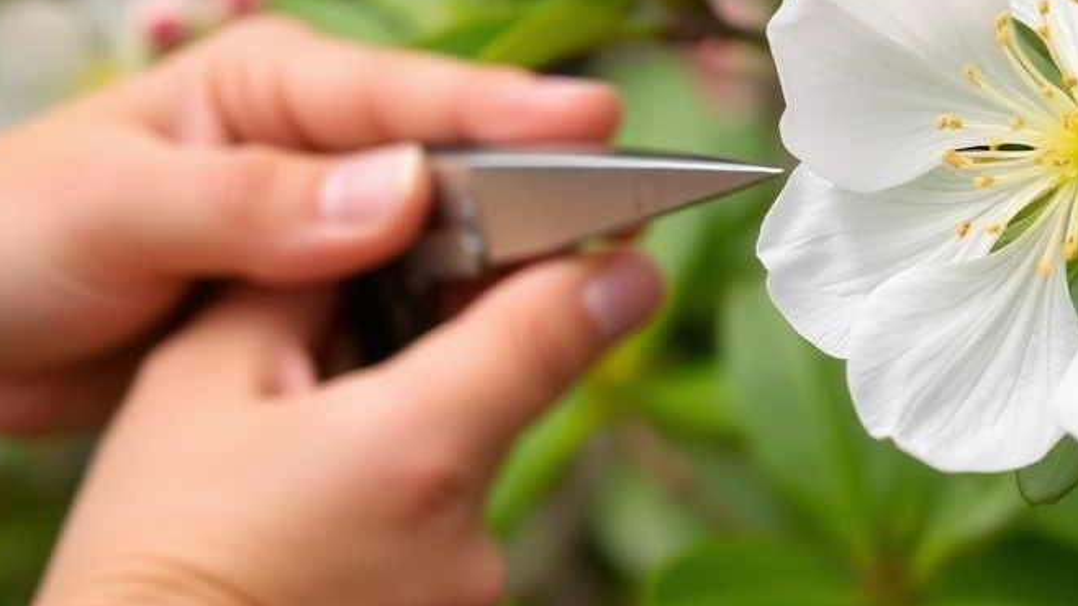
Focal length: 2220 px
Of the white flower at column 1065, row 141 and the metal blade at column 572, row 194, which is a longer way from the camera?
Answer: The metal blade.
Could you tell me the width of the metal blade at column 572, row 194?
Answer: 18 mm.
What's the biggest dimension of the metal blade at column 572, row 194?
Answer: 68 mm.
